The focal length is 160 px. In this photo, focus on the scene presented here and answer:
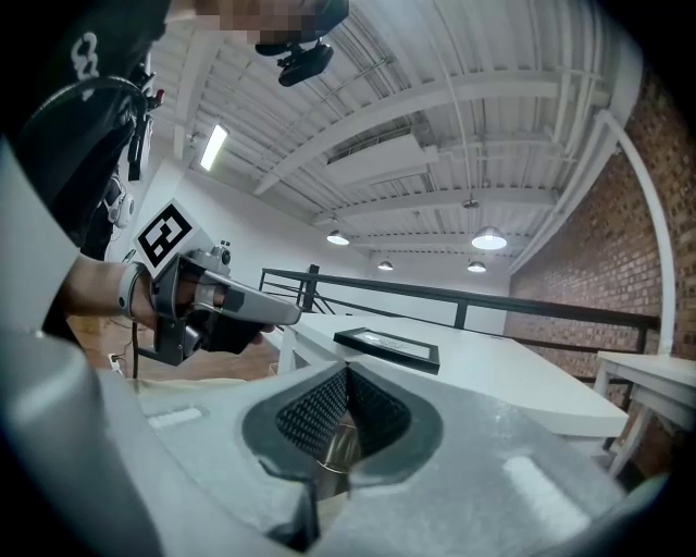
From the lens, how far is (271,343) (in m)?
1.995

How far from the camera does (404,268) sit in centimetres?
616.4

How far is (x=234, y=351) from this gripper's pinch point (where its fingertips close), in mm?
177

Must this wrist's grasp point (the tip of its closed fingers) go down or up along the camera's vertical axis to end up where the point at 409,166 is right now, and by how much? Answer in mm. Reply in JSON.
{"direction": "up", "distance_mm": 1593}

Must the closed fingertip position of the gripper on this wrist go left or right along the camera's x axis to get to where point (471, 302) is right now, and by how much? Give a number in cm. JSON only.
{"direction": "right", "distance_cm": 74.2}

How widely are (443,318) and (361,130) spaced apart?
5.345 metres

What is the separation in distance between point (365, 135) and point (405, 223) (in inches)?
108.80

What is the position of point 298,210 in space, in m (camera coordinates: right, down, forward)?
(-1.444, -1.922, 4.296)

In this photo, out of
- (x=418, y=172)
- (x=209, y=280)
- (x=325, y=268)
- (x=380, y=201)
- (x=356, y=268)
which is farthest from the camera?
(x=356, y=268)

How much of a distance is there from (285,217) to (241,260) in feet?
5.231

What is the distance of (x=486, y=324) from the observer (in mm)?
4434

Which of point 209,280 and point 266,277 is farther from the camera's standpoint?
point 266,277

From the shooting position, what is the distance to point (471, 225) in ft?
11.533

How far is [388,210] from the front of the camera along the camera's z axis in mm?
3304

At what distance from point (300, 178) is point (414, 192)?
2404 mm

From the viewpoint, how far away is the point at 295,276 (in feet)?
6.805

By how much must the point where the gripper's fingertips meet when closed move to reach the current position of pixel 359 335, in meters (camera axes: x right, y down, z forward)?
(0.023, 0.044, 0.167)

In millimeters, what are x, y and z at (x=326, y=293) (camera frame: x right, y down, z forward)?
(-735, 449, 5140)

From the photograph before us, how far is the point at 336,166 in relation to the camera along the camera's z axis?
7.386 feet

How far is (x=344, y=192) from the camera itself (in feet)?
11.298

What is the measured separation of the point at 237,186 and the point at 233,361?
370.0 cm

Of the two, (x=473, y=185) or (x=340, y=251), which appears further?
(x=340, y=251)

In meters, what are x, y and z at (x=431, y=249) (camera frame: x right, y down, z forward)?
(2.914, -1.056, 5.508)

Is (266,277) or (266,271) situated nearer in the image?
(266,271)

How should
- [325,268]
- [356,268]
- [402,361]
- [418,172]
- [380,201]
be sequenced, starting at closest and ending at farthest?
[402,361], [418,172], [380,201], [325,268], [356,268]

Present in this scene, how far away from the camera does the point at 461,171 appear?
2074 mm

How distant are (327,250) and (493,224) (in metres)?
4.678
